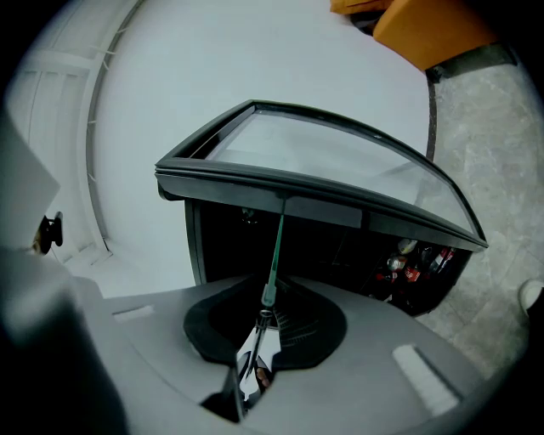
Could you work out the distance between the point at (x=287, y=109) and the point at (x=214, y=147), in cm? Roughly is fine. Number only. 28
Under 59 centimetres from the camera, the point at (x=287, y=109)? yes
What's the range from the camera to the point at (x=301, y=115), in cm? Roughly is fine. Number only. 32
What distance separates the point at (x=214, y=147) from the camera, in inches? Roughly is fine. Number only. 7
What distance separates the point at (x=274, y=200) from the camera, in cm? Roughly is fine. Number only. 14
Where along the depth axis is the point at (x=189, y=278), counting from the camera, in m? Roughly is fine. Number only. 0.81
